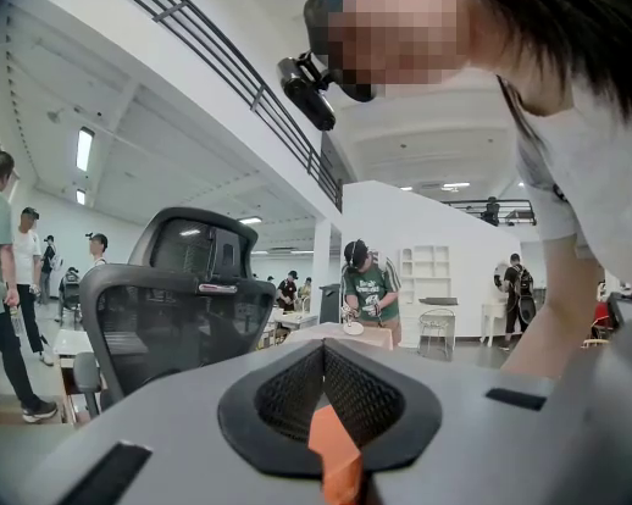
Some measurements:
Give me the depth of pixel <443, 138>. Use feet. 12 ft
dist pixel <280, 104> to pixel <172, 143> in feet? 5 ft
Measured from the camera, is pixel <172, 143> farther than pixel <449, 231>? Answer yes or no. no
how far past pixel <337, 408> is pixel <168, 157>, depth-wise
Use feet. 6 ft
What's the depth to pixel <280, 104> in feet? 8 ft
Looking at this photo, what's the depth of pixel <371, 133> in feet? 14 ft
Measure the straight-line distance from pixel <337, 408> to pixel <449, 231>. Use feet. 13 ft
